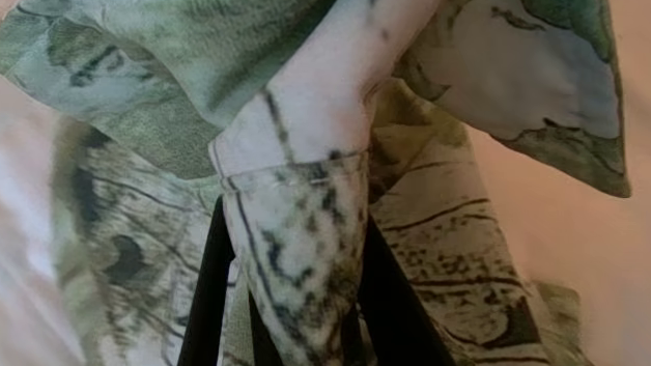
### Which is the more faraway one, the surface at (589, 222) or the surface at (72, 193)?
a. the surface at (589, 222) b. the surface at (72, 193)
a.

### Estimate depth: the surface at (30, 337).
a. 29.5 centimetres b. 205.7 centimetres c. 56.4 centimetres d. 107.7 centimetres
a.

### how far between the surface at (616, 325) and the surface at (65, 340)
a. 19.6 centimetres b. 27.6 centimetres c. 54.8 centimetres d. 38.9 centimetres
b.

